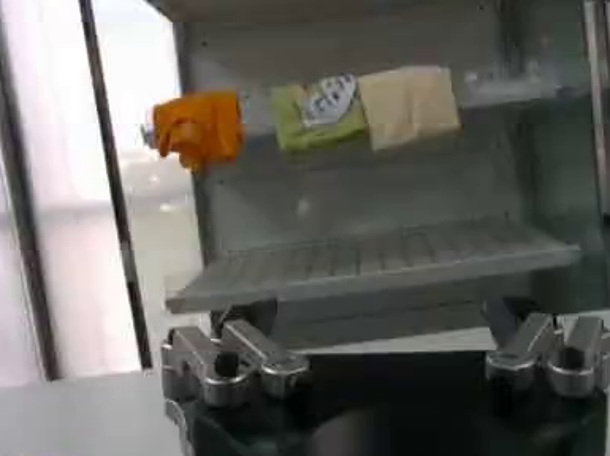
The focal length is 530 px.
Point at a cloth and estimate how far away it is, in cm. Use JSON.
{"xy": [406, 94], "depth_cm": 110.1}
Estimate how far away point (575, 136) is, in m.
1.182
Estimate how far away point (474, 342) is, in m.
0.556
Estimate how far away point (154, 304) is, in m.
1.233
